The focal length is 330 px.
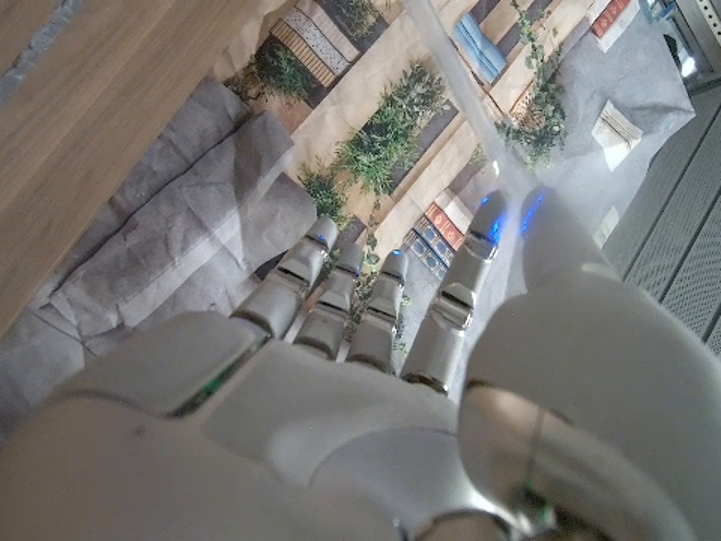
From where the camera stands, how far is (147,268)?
56.9 cm

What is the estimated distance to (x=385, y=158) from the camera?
2.065 ft

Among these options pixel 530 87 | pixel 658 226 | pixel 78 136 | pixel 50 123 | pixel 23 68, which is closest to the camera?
pixel 23 68

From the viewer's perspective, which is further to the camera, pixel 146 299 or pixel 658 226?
pixel 658 226

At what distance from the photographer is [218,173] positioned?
0.599 metres

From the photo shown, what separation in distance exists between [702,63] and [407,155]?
2118 millimetres

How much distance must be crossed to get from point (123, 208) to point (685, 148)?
2303mm

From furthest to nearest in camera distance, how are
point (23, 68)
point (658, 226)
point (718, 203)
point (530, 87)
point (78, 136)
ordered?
point (658, 226)
point (718, 203)
point (530, 87)
point (78, 136)
point (23, 68)

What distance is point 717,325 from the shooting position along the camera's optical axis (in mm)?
1055

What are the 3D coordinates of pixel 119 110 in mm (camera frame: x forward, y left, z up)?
(443, 290, 179)

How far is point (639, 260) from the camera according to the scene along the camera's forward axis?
1422mm

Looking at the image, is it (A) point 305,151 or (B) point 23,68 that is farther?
(A) point 305,151

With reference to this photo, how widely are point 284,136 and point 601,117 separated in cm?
69.9

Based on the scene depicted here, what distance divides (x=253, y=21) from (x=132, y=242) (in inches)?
15.01

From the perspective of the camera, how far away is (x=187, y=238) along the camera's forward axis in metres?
0.584

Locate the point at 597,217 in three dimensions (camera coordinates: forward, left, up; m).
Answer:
(0.730, -0.551, 0.115)

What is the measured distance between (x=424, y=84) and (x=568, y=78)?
353mm

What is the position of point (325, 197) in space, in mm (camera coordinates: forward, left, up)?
(598, 59, 117)

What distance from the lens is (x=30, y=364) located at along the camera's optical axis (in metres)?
0.552

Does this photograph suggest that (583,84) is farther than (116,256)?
Yes

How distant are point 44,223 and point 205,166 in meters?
0.217

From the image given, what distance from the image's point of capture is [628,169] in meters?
0.741

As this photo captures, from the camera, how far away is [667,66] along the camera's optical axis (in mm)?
785
